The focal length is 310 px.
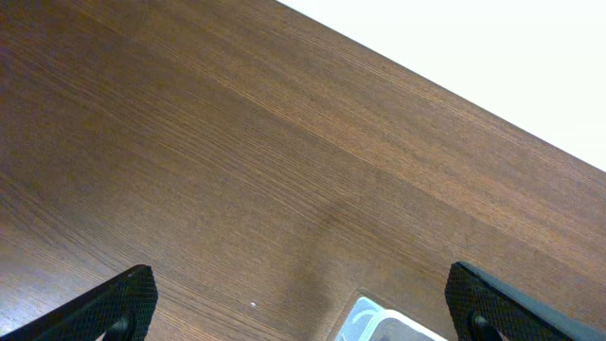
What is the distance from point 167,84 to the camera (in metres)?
0.41

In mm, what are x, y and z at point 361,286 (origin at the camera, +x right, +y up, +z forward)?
(73, -147, 392)

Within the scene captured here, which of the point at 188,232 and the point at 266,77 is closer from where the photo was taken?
the point at 188,232

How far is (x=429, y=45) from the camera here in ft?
1.44

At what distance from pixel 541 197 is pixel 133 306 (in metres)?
0.52

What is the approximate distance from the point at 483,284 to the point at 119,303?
9.2 centimetres

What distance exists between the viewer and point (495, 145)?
1.431ft

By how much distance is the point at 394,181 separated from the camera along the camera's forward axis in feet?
1.37

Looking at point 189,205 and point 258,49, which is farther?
point 258,49

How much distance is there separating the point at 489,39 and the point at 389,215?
29.6cm

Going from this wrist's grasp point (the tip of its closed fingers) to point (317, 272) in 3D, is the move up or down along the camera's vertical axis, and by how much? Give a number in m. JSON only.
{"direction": "down", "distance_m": 0.095}

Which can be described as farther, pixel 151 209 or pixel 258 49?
pixel 258 49

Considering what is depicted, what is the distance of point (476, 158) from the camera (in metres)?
0.43

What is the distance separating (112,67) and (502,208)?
1.856 ft

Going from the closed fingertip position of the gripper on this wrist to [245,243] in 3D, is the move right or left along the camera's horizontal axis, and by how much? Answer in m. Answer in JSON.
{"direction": "left", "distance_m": 0.073}

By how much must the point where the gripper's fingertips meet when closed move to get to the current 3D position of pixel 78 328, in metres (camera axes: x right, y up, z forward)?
(-0.046, 0.001, -0.032)

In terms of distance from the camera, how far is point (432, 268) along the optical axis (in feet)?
1.32

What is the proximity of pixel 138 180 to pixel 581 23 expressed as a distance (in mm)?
668

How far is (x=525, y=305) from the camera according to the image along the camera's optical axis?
0.07 metres

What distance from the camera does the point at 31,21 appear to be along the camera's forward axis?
409 mm

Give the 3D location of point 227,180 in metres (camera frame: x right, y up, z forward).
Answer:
(-0.099, -0.012, 0.399)

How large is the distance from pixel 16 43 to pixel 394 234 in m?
0.56

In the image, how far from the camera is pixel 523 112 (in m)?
0.44

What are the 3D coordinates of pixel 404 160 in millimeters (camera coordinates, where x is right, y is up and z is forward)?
(138, 15, 422)

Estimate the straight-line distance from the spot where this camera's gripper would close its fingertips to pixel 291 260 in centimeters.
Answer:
30.6
